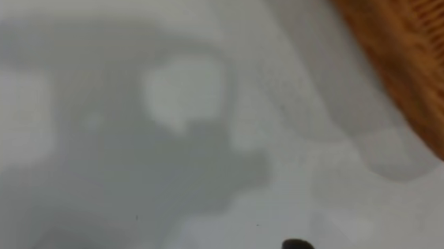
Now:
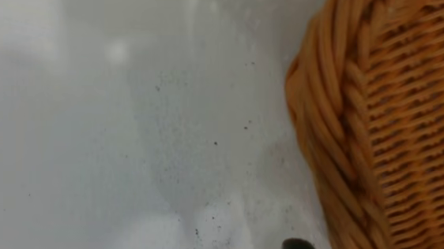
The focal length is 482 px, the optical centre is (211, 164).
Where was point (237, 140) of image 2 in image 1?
[296, 28]
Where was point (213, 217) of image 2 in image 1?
[293, 92]
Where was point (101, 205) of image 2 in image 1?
[213, 97]
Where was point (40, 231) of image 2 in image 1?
[177, 125]
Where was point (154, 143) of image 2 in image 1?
[238, 43]
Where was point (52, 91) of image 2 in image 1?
[163, 21]
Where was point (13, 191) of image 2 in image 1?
[153, 99]
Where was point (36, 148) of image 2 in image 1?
[162, 64]
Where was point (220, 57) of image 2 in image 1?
out of view
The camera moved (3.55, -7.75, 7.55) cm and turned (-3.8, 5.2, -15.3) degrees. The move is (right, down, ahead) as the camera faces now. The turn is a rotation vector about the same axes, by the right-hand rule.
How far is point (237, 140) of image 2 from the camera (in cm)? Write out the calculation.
Match in image 1: (296, 28)
Lens distortion: small
Without the rotation = (296, 28) rotated by (3.8, -5.2, 15.3) degrees = (290, 17)
Shift in y = 17 - 140 = -123 px
Pixels from centre = 17 - 164 = -147 px
Depth = (focal length * move down - pixels from centre * move ahead) / shift = (482 * (-7.75) - (-147) * 7.55) / (-123) = (-3735.5 - (-1109.85)) / (-123) = -2625.65 / (-123) = 21.3 cm
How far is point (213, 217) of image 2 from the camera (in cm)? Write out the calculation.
Match in image 1: (293, 92)
Lens distortion: small
Without the rotation = (293, 92) rotated by (3.8, -5.2, 15.3) degrees = (270, 79)
Shift in y = 79 - 217 = -138 px
Pixels from centre = 79 - 164 = -85 px
Depth = (focal length * move down - pixels from centre * move ahead) / shift = (482 * (-7.75) - (-85) * 7.55) / (-138) = (-3735.5 - (-641.75)) / (-138) = -3093.75 / (-138) = 22.4 cm
